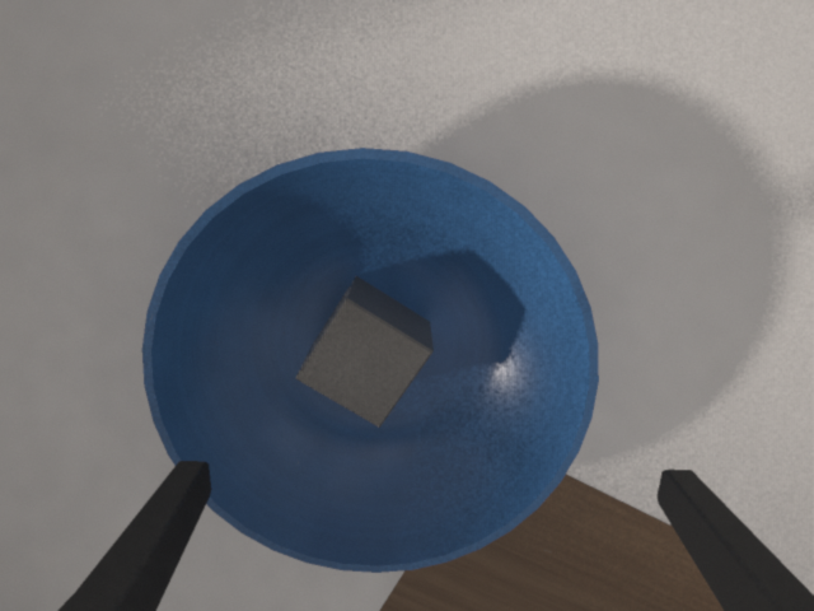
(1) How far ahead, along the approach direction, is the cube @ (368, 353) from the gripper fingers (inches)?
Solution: 2.3
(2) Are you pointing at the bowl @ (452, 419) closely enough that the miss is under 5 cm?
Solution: Yes
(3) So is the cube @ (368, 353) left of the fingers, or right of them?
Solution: left
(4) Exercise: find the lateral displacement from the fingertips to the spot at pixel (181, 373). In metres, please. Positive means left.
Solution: 0.084
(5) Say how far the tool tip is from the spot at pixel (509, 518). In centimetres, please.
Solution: 8.0
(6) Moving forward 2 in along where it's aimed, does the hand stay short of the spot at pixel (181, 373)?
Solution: Yes
